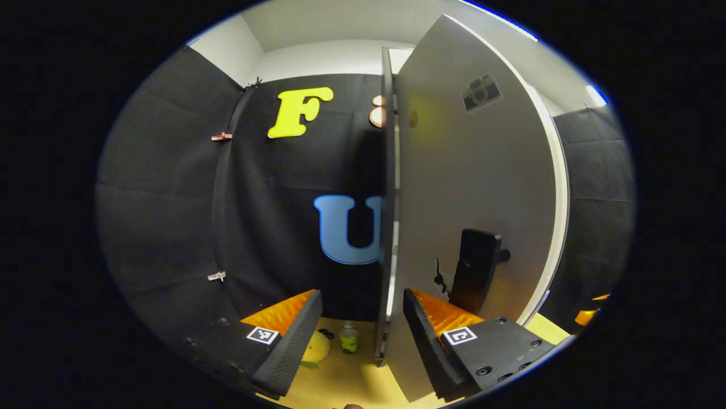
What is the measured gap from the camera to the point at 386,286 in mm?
314

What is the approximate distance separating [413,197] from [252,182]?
656 millimetres

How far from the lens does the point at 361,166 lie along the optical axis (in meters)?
0.69

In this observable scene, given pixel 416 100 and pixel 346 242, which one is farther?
pixel 346 242

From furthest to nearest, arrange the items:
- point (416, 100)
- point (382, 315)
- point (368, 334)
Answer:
1. point (368, 334)
2. point (382, 315)
3. point (416, 100)

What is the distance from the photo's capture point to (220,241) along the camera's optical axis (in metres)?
0.60

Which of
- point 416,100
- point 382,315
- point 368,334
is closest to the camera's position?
point 416,100

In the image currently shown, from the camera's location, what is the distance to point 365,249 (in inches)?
26.35

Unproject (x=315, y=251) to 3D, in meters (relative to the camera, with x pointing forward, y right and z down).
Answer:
(0.676, -0.182, 0.205)

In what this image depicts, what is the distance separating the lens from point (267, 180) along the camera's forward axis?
0.66 m

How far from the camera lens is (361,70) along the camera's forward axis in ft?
2.39

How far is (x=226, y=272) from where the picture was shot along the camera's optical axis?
59.9 cm

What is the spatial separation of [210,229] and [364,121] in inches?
33.64

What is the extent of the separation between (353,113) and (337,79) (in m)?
0.29

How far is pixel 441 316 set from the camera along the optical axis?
0.09m

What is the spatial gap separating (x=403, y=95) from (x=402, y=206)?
0.25m

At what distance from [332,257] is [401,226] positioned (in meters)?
0.45

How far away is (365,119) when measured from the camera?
71.0cm

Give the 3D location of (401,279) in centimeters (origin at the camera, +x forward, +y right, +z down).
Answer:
(29.8, 7.1, 15.3)

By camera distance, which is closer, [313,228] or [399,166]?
[399,166]

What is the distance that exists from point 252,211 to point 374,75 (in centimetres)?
96.9

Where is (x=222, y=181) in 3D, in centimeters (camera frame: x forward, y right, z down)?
(61.0, -60.4, -11.8)

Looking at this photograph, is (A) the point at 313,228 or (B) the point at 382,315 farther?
(A) the point at 313,228
